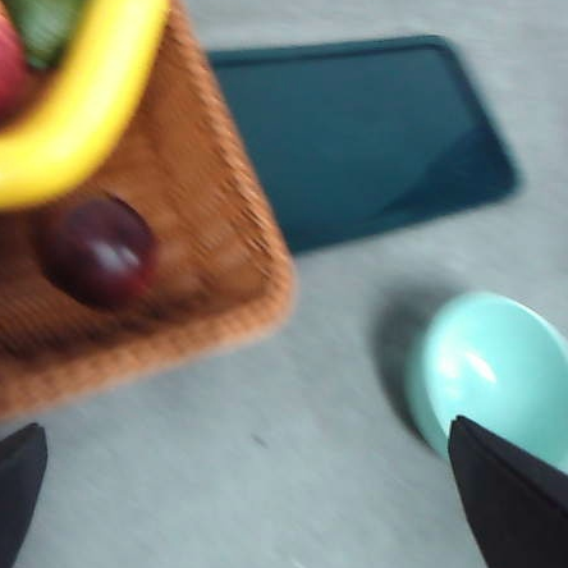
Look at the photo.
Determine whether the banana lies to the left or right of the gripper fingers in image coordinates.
left

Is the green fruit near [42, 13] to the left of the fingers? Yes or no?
yes

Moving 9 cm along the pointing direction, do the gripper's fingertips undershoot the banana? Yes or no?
yes

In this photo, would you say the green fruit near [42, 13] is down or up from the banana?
up

